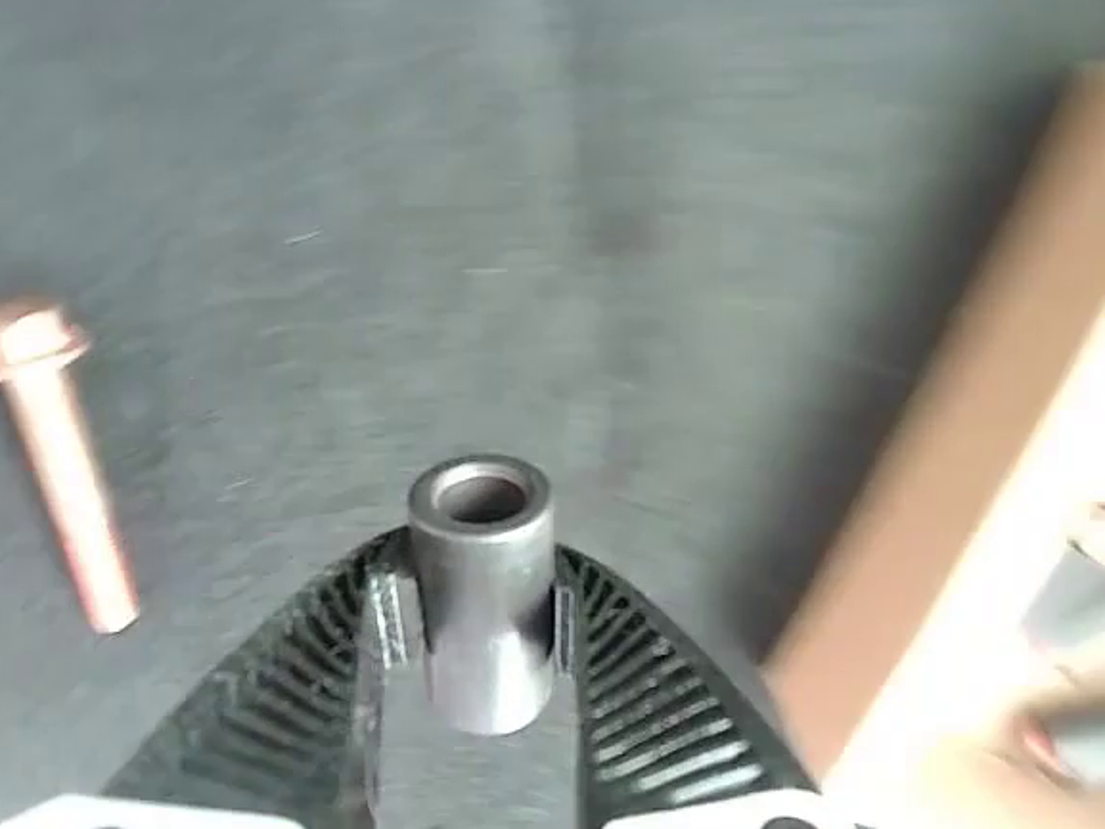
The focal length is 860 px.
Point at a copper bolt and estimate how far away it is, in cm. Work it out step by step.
Location: (50, 458)
Opposite edges: (0, 305), (135, 580)
Size in the image = √((135 - 0)² + (580 - 305)²) = 306 px
True size ≈ 6.7 cm
Distance from the camera = focal length × true size / size in the image = 860 × 6.7 / 306 = 18.8 cm
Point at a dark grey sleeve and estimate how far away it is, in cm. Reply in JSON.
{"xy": [479, 642], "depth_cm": 12.0}
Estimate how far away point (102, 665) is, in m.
0.21
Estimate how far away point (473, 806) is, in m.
0.24
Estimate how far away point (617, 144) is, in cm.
17.0
